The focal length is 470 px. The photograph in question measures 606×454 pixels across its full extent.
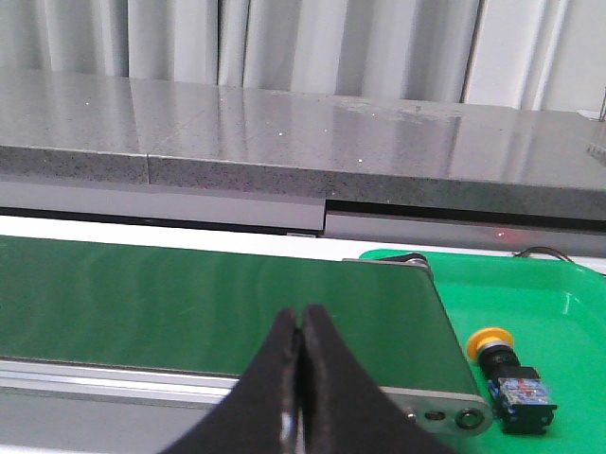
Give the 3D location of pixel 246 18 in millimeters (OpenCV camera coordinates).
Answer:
(-120, -444, 1053)

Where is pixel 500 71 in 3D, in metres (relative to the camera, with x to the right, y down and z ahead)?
(0.468, -0.338, 1.098)

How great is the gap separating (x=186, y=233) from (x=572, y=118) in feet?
2.950

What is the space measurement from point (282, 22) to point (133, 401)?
38.25 inches

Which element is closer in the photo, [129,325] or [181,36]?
[129,325]

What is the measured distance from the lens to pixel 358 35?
1076mm

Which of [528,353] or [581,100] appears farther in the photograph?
[581,100]

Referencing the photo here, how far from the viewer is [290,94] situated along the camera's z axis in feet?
3.494

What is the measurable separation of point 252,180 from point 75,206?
0.235 meters

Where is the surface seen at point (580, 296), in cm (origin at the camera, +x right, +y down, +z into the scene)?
(29.2, 8.4, 48.9)

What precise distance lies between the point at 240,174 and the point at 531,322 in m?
0.352

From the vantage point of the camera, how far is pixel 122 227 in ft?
1.939

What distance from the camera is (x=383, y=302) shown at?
353 millimetres

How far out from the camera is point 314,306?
114 millimetres

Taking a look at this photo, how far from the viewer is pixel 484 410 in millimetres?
265

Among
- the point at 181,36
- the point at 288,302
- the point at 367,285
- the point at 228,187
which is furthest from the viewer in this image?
the point at 181,36

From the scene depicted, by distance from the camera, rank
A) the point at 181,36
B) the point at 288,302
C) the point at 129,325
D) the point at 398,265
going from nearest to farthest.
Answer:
the point at 129,325 → the point at 288,302 → the point at 398,265 → the point at 181,36

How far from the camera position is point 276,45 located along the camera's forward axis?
1088 mm

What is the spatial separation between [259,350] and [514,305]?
46.1 centimetres

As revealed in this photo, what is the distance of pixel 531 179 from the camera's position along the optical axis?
576 mm

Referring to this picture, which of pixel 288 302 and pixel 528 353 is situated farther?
pixel 528 353

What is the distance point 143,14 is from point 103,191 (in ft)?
2.111

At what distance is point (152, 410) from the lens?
11.12 inches
